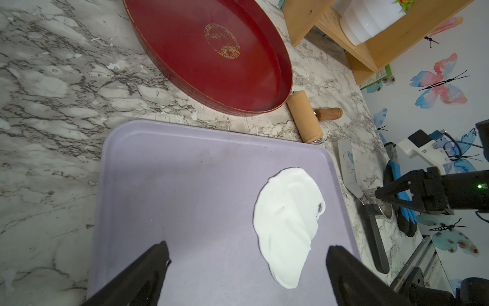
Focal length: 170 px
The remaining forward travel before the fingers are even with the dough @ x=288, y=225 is 12.5 cm.
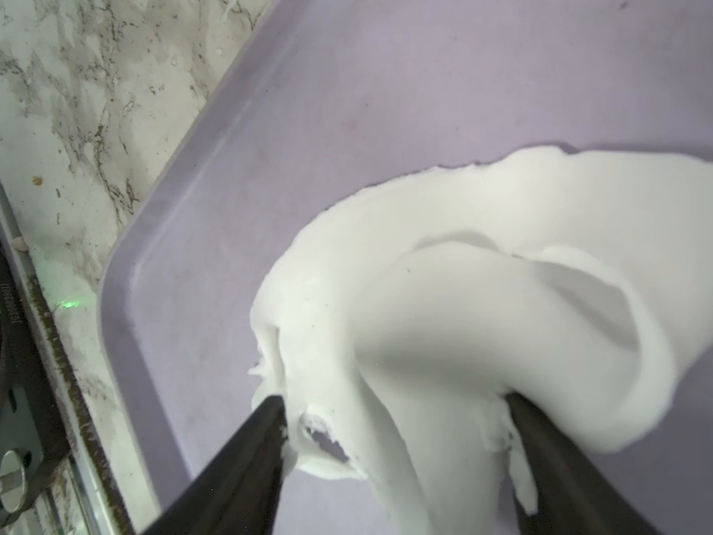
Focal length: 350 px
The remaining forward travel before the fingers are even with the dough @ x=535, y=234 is 2.3 cm.
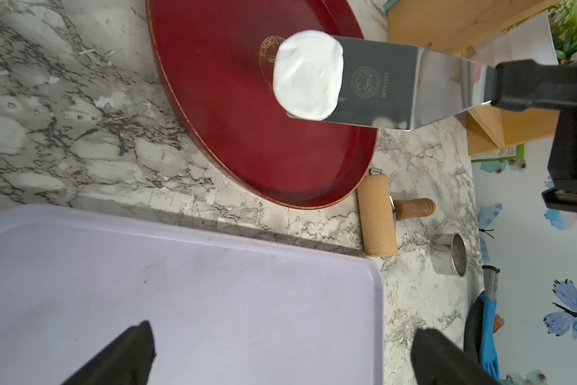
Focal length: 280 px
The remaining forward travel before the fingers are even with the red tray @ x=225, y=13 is 25.4 cm.
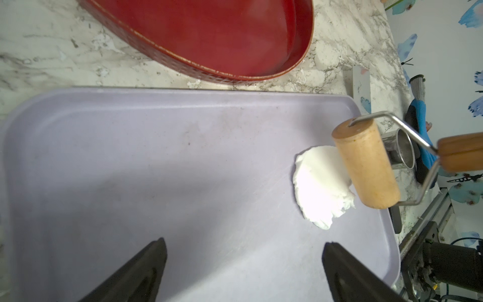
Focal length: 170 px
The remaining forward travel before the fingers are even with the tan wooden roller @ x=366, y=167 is 7.8 cm.
